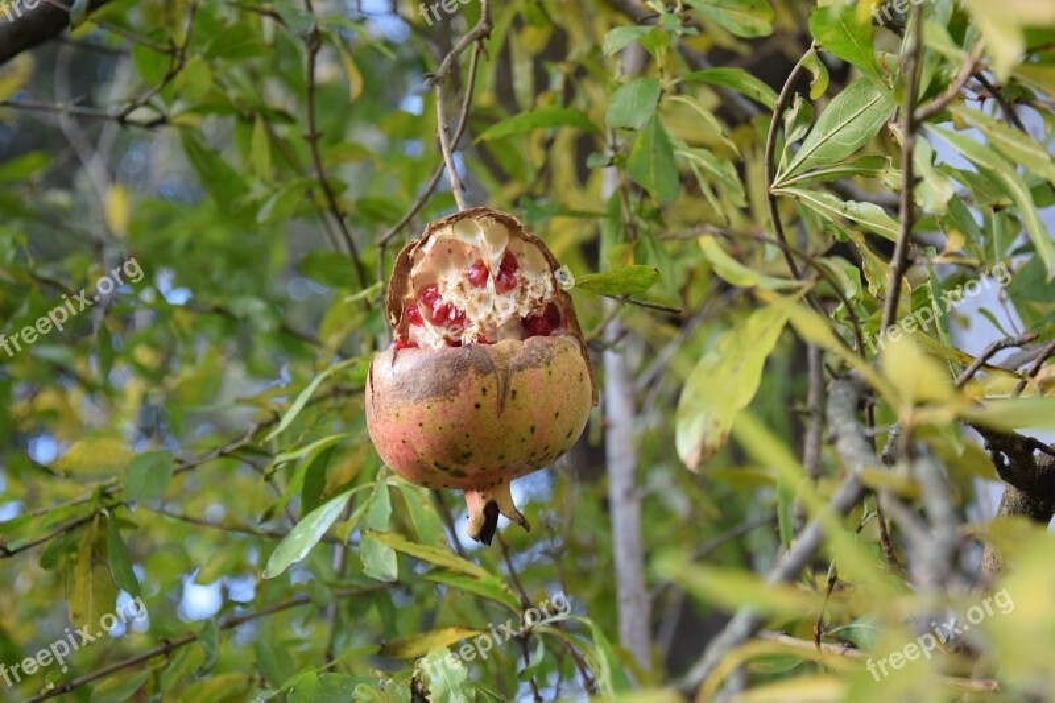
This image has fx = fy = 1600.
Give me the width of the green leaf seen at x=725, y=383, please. 2 cm
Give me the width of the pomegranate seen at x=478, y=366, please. 7 cm
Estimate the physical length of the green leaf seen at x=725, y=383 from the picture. 6 cm
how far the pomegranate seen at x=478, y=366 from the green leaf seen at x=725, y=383 8 cm
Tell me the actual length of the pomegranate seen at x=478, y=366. 11 cm
